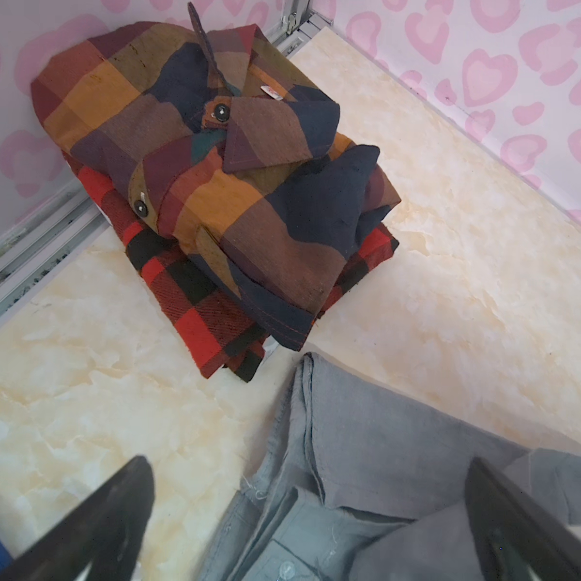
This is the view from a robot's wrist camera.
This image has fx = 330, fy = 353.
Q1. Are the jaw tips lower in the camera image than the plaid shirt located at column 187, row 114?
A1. Yes.

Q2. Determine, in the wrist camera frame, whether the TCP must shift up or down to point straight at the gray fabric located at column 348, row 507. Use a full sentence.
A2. Pointing the TCP at the gray fabric located at column 348, row 507 means moving it in the image down.

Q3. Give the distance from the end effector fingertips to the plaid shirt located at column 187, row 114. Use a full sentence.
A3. From the fingertips, the distance to the plaid shirt located at column 187, row 114 comes to 26 cm.

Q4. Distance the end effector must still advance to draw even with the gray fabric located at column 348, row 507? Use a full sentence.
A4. Measured along the approach axis, the fingertips are short of the gray fabric located at column 348, row 507 by 9 cm.

